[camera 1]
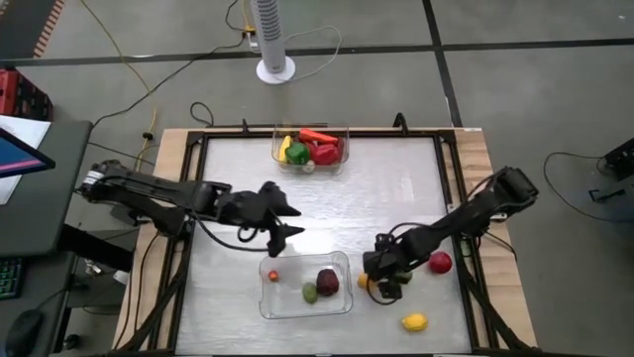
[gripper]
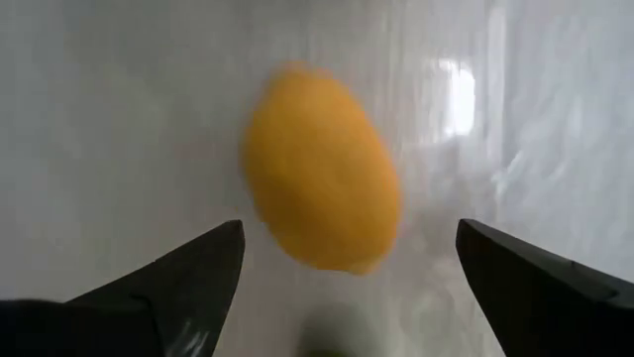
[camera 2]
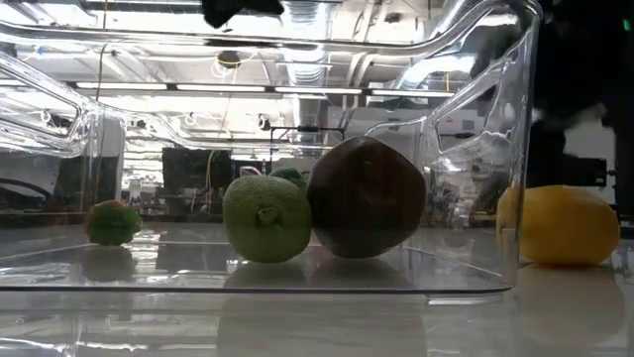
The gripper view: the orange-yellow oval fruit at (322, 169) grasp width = 0.070m
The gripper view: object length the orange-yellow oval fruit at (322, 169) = 0.104m
